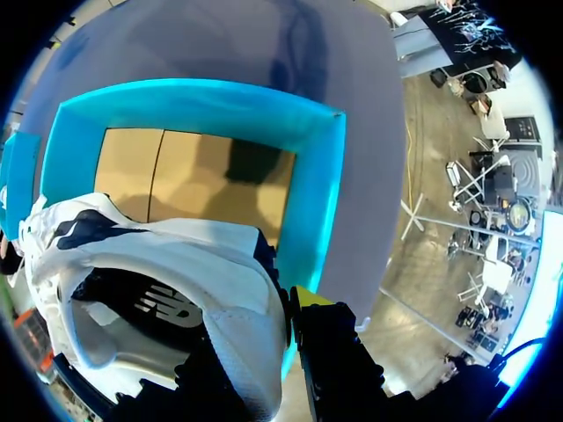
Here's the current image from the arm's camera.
Question: the depth at point (242, 169), in cm? Number only.
Answer: 25.9

Question: How far from point (283, 104) is point (242, 169), in cm? Number only.
Answer: 13.9

Question: Estimate the camera's range to point (427, 124). Measure in cm. Number only.
Answer: 123.3

Question: distance camera point (355, 182)
Measure in cm. Number only.
Answer: 29.9

Question: Camera-to-point (168, 137) range, in cm? Number only.
Answer: 23.2

Question: what depth is point (283, 104) at
Measure in cm. Number only.
Answer: 13.5

